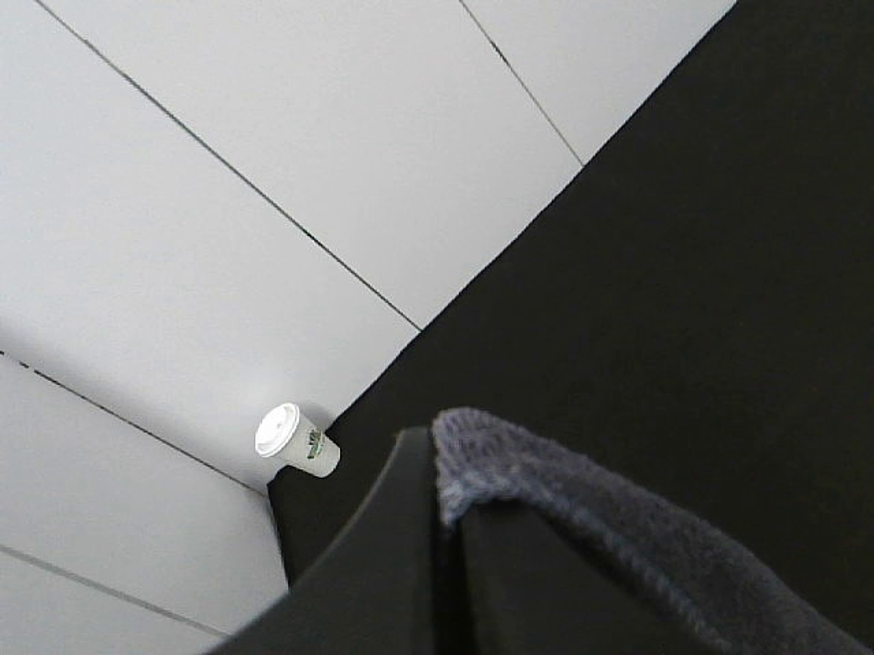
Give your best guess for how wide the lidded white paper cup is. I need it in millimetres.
78 mm.
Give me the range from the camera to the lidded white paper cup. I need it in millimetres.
1045 mm.
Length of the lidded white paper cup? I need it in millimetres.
142 mm.
